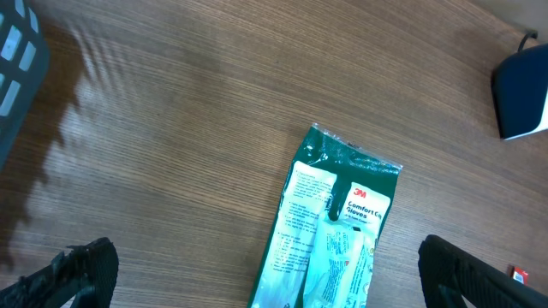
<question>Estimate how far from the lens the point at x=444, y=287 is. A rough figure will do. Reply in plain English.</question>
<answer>I'd estimate 8 centimeters.</answer>
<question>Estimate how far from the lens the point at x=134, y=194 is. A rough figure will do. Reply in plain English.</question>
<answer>I'd estimate 27 centimeters.</answer>
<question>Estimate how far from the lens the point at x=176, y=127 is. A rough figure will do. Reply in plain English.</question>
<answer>I'd estimate 28 centimeters.</answer>
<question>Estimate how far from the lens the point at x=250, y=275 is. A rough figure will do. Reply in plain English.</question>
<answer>I'd estimate 29 centimeters.</answer>
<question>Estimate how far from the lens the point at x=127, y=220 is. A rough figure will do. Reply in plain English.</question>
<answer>I'd estimate 26 centimeters.</answer>
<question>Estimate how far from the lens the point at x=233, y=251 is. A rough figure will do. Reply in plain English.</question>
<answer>I'd estimate 29 centimeters.</answer>
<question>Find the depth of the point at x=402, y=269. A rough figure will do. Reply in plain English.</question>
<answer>The point at x=402, y=269 sits about 34 centimeters away.</answer>
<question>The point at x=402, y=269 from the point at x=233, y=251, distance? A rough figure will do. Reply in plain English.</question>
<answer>roughly 21 centimeters</answer>
